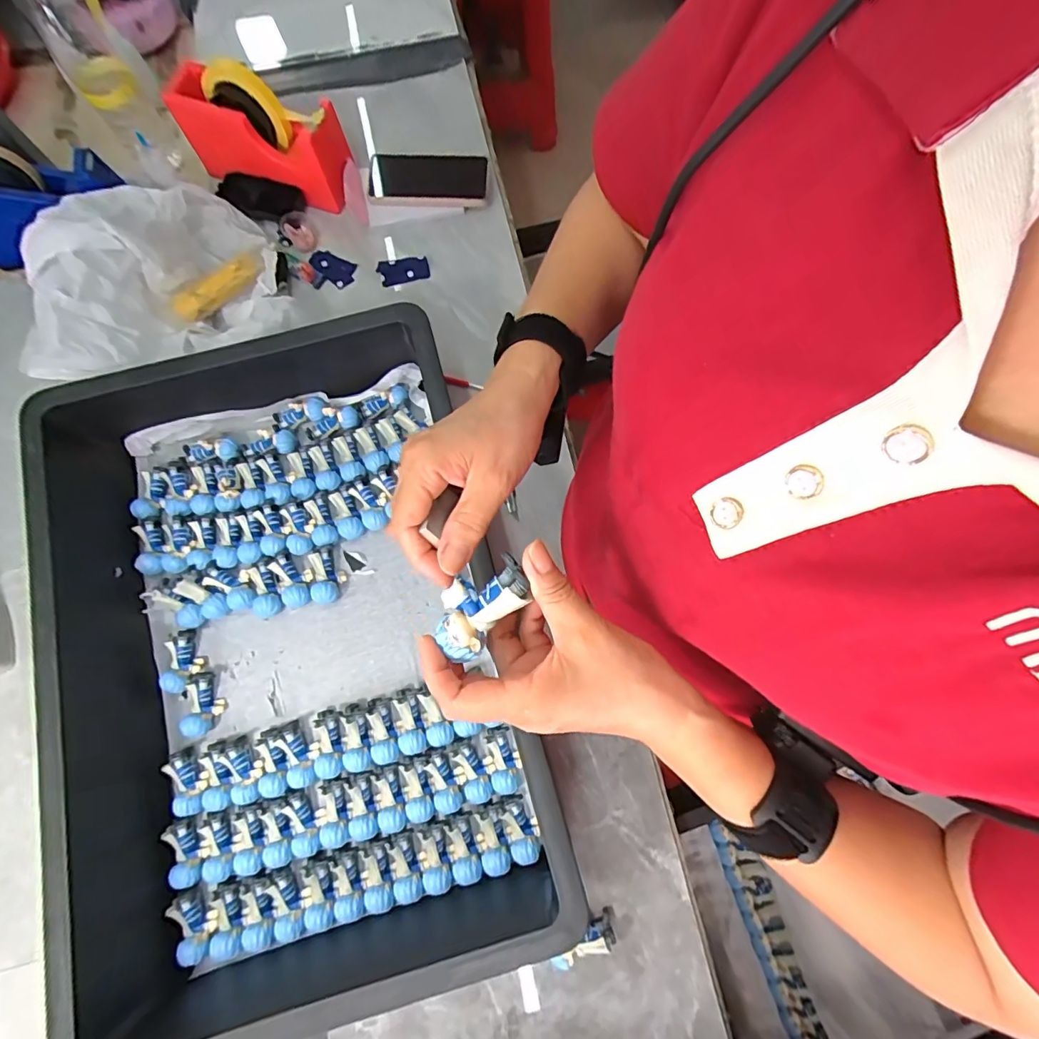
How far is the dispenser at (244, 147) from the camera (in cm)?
57.8
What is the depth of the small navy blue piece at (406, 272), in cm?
60.9
